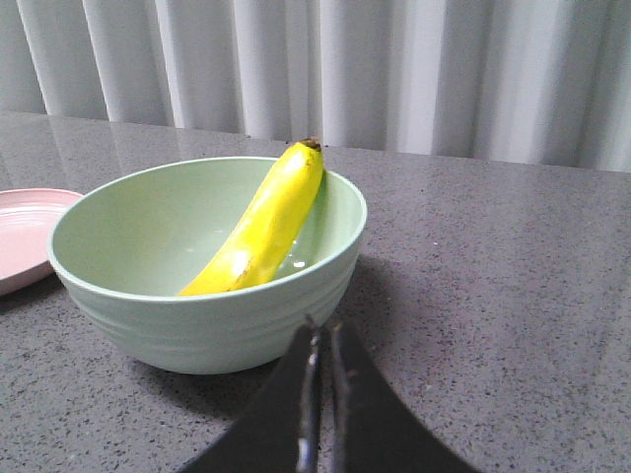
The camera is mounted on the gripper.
Input: Which is further into the scene, pixel (527,212) or pixel (360,263)?
Output: Pixel (527,212)
Input: Is pixel (506,42) nearer to the camera than pixel (77,315), or the other way round?
Output: Pixel (77,315)
Input: What's the depth to pixel (71,30)? Roughly is fine.
Output: 81cm
Input: Figure out whether pixel (264,161) or pixel (237,273) is nearer the camera.
Output: Pixel (237,273)
Input: Estimate how far pixel (506,42) lies from pixel (237,273) in the physical scene. Roughly is fine.
Output: 48cm
